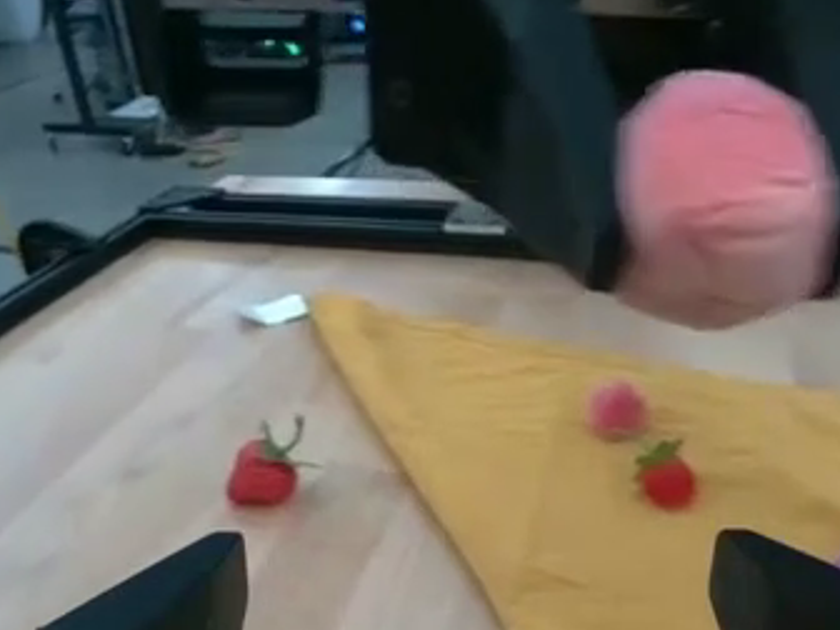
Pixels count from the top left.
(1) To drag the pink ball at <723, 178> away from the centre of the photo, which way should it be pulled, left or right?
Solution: right
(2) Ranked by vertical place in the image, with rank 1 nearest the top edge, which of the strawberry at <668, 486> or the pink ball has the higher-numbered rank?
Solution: the strawberry
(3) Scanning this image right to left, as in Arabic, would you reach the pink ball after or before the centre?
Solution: before
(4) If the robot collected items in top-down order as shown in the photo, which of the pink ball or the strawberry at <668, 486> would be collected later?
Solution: the strawberry
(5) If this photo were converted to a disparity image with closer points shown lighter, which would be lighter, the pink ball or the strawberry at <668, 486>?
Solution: the pink ball
